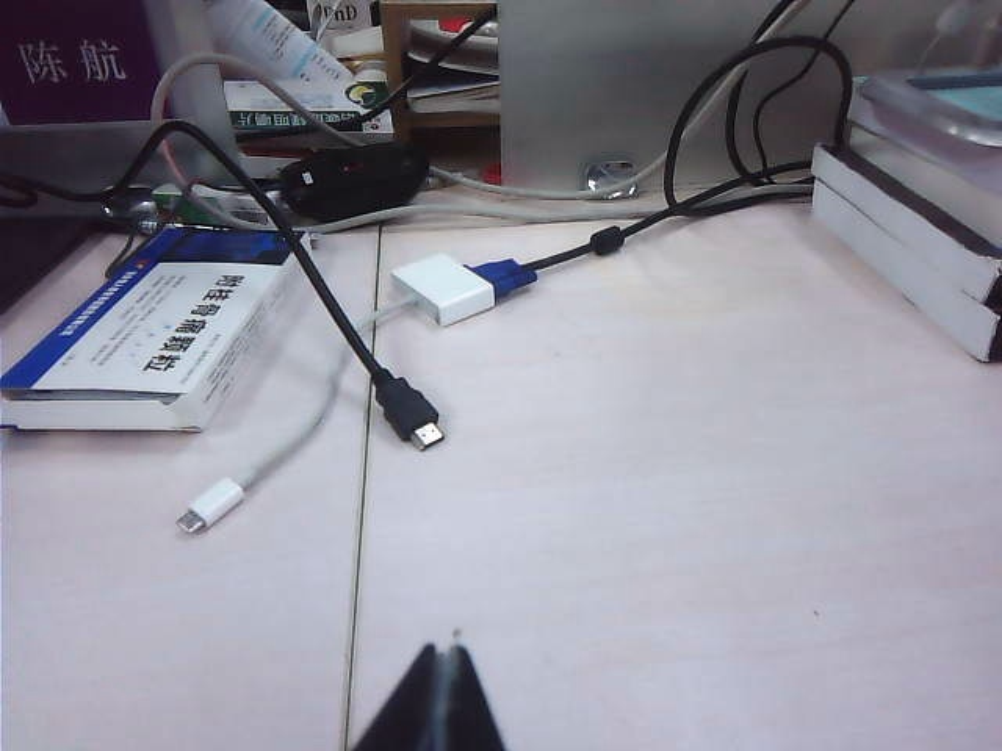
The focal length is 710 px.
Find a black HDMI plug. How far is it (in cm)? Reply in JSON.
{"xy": [409, 415], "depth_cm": 33.1}
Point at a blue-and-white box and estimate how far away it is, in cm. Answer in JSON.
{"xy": [151, 329], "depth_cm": 37.6}
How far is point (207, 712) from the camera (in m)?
0.227
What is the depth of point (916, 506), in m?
0.295
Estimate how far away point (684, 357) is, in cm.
38.9
